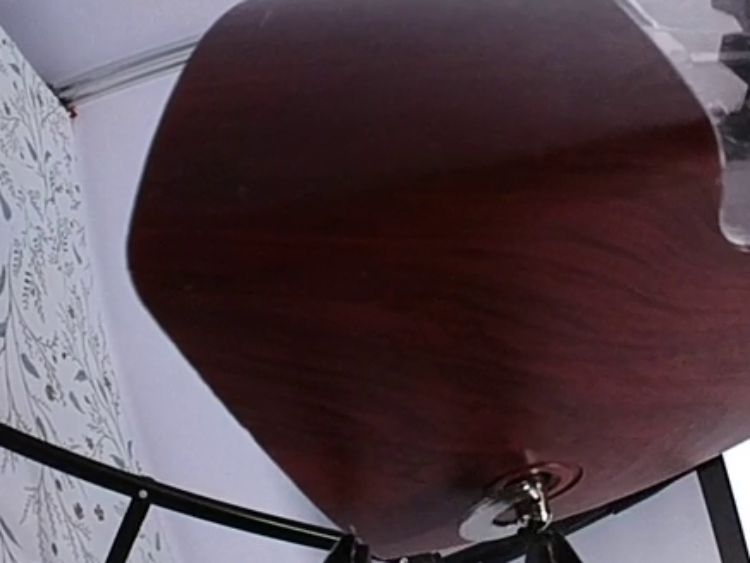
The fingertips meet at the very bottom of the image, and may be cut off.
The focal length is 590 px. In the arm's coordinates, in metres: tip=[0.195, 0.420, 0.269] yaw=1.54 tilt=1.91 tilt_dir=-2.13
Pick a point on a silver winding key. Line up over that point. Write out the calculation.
Silver winding key: pixel (542, 503)
Spot straight below the gripper: (450, 557)
Gap right in the image: about -0.002 m
Gap up in the image: about -0.007 m (measured parallel to the ground, though from here the point appears above the landing spot)
Image right, in the arm's axes = (cos(yaw), sin(yaw)) = (cos(1.54), sin(1.54)) = (0.031, 1.000)
Image up, in the arm's axes = (-sin(yaw), cos(yaw)) = (-1.000, 0.031)
Move = gap right * image right + gap up * image up = -0.002 * (0.031, 1.000) + (-0.007) * (-1.000, 0.031) = (0.007, -0.002) m
Goal = tip + move = (0.195, 0.420) + (0.007, -0.002) = (0.202, 0.418) m
Length of the move = sqrt(0.007^2 + (-0.002)^2) = 0.007 m
Lined up already (within 0.02 m)? 0.007 < 0.02, so yes
